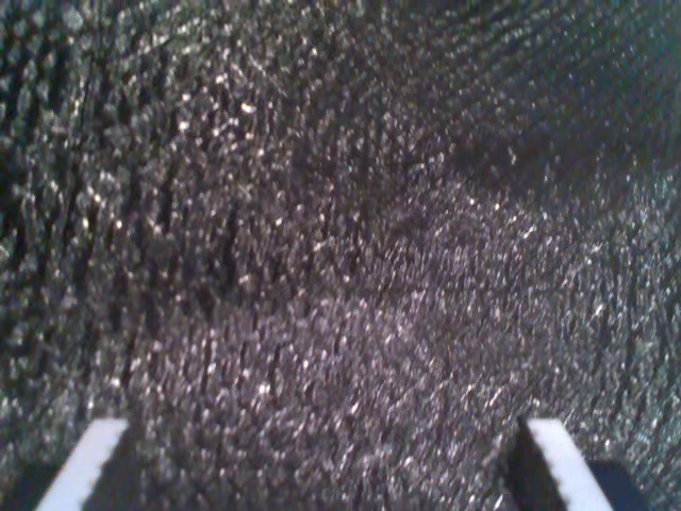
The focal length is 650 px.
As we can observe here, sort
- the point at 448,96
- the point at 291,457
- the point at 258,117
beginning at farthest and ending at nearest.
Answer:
the point at 448,96
the point at 258,117
the point at 291,457

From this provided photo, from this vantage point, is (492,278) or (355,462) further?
(492,278)

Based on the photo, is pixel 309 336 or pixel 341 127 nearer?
pixel 309 336

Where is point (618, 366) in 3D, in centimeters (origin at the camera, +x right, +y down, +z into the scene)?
(11.8, 4.5, 27.8)

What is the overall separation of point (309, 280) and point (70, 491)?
0.503ft

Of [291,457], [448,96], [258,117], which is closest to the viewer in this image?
[291,457]

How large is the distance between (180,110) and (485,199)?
0.135 metres

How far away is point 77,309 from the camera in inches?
8.80

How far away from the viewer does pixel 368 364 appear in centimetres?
24.6

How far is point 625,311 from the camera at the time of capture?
29.0cm

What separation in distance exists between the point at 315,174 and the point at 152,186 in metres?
0.065

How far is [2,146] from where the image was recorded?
234 mm

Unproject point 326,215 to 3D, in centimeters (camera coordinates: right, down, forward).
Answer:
(-0.6, -1.8, 26.2)

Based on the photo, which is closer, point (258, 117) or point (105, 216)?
point (105, 216)

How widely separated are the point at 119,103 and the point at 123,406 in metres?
0.115

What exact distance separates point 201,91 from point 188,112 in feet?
0.038

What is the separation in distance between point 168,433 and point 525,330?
14.7 cm

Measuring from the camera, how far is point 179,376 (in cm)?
22.6

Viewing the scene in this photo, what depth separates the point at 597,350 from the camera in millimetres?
278

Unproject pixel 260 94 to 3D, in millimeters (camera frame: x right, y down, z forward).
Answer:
(-34, -69, 271)

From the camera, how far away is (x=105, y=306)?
0.227 metres

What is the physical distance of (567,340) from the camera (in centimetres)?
27.6

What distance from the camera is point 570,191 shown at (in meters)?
0.304
